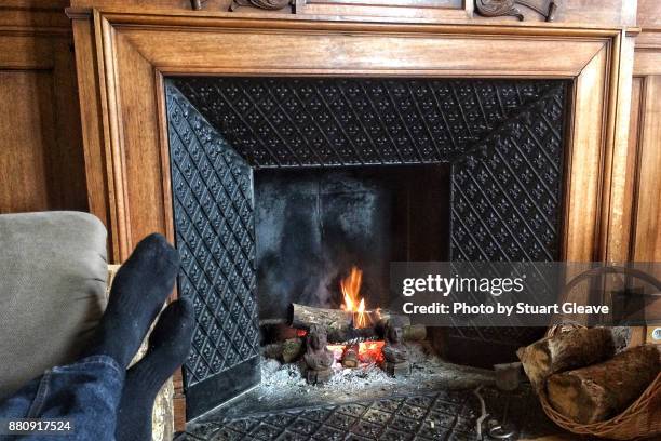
farther object (the patterned metal fireplace surround | the burning log @ (346, 323))	The burning log.
proximity winner the dark grey sock @ (135, 299) vs the spot at (304, 31)	The dark grey sock @ (135, 299).
range to the spot at (73, 150)	1.81 meters.
depth reading for the wooden fireplace mantel @ (340, 51)	1.77 meters.
Euclidean the burning log @ (346, 323)–the wooden fireplace mantel @ (340, 51)	0.85 meters.
estimated 3D distance, the patterned metal fireplace surround @ (351, 133) to the spot at (304, 31)	0.30 meters.
the spot at (571, 356) distance from viewpoint	1.81 meters.
